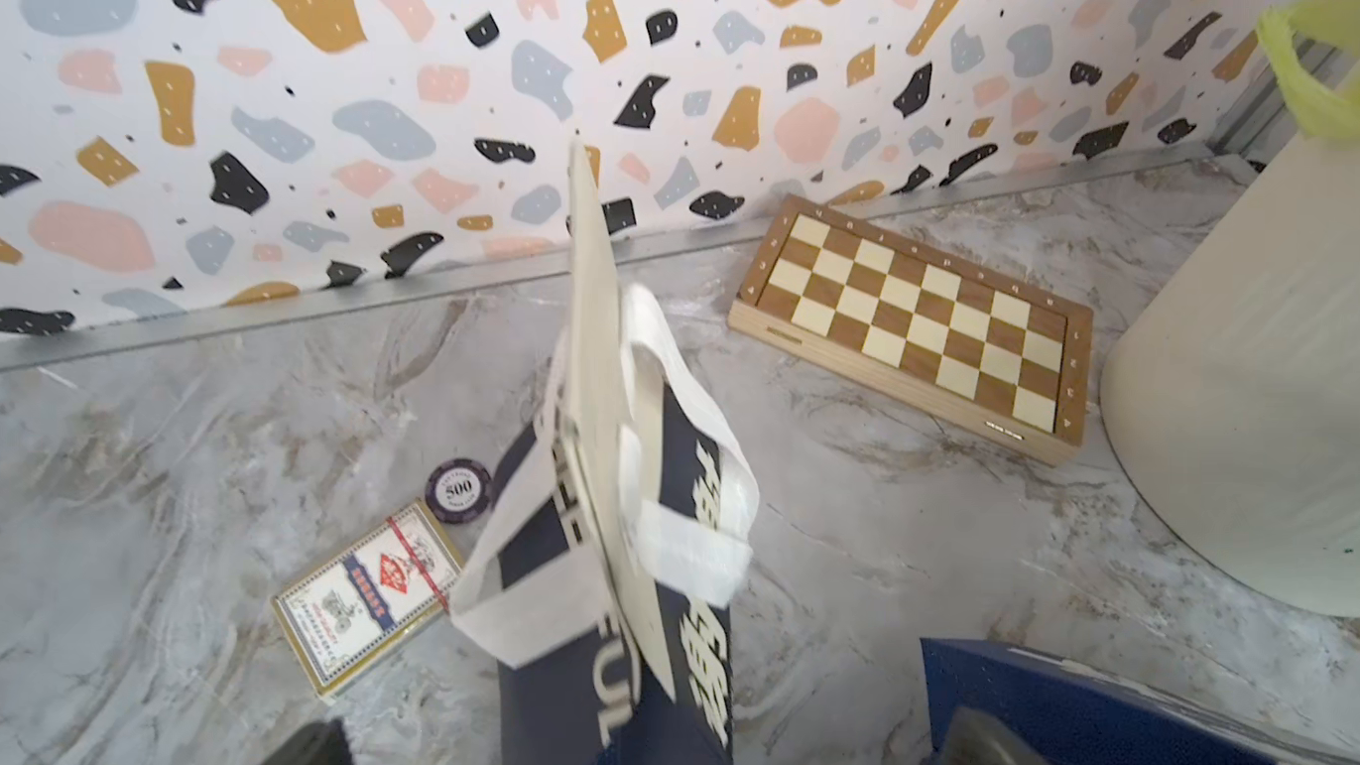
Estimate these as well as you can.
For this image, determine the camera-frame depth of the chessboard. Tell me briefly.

Roughly 0.454m from the viewpoint.

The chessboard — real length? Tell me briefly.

Around 0.232m long.

